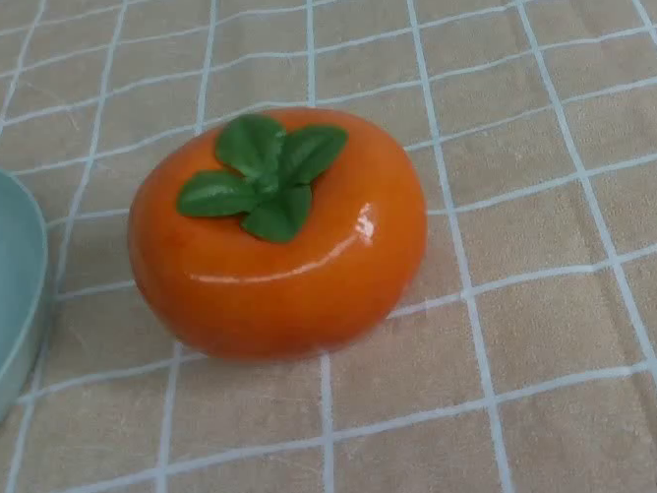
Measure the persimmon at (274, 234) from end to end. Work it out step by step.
Actual size ~ 8.7 cm
Opposite edges: (131, 258), (425, 211)
Size in the image = sqrt((425 - 131)**2 + (258 - 211)**2) = 298 px
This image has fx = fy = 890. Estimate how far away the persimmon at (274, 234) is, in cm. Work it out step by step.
Distance from the camera = focal length * actual size / size in the image = 890 * 8.7 / 298 = 26.0 cm
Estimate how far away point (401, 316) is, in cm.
28.5
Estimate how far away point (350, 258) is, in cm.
24.9
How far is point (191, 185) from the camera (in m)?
0.26
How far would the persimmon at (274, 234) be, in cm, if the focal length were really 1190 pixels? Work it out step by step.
Distance from the camera = focal length * actual size / size in the image = 1190 * 8.7 / 298 = 34.7 cm
